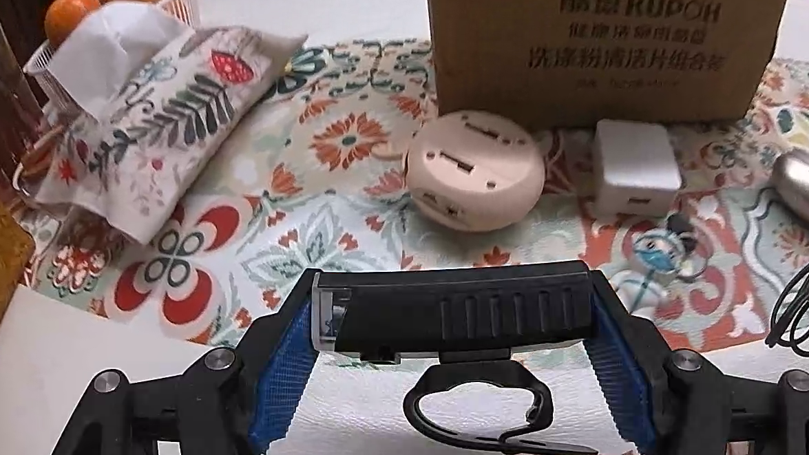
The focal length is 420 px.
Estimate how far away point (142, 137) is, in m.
0.200
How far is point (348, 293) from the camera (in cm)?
9.5
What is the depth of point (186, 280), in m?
0.191
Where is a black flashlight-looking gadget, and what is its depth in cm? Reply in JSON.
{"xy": [458, 310], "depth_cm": 9.3}
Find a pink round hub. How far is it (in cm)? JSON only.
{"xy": [475, 175], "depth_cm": 19.3}
